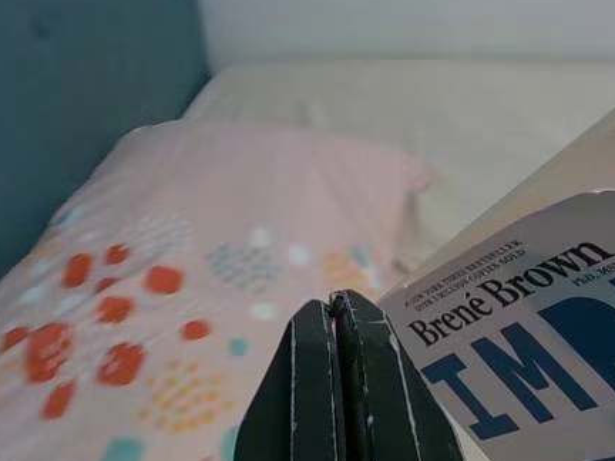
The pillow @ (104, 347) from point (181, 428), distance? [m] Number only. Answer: 0.090
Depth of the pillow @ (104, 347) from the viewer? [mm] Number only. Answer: 407
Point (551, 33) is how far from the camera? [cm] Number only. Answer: 92.2
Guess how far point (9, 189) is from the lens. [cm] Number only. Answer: 53.2
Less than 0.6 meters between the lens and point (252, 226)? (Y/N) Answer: Y
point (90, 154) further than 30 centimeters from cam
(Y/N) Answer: Y
